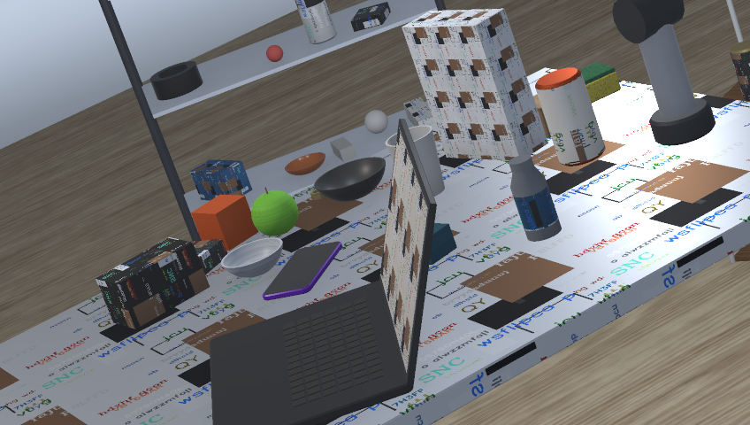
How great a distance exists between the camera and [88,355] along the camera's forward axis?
9.777ft

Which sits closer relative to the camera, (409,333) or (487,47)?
(409,333)

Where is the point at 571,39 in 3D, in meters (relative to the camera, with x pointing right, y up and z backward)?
(0.584, 0.513, -6.575)

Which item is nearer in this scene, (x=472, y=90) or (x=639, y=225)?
(x=639, y=225)

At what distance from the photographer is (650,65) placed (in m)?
2.957

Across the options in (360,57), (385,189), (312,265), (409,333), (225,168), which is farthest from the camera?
(360,57)

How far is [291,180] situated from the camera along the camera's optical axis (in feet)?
17.077

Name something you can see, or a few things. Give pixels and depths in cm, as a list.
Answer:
- box [475, 84]: 311.8 cm
- phone [302, 271]: 298.1 cm

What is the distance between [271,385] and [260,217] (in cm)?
54.4

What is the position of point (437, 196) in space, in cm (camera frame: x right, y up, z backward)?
(8.7, 2.3, -310.6)

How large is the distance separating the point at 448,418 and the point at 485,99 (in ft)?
4.701

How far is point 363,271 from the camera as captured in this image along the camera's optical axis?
2.928 meters

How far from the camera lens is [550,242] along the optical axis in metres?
2.802

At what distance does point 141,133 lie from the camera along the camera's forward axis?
7.211 meters

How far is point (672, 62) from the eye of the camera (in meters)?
2.948

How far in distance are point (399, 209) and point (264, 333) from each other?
0.833ft

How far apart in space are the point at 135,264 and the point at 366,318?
44.4 cm

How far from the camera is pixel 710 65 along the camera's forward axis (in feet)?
19.445
